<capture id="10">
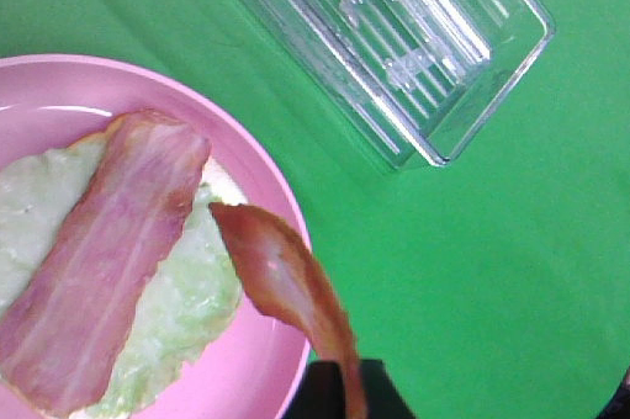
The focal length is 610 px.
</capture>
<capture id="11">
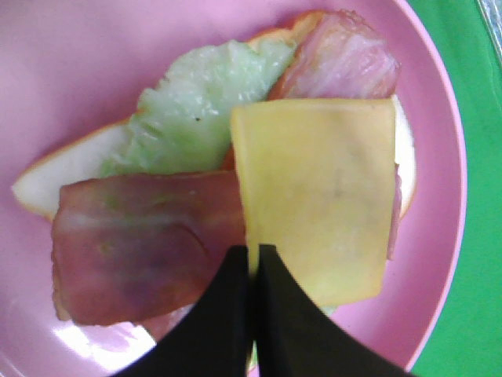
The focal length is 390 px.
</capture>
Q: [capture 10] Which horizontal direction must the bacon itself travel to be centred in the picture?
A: right
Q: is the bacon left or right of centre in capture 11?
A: left
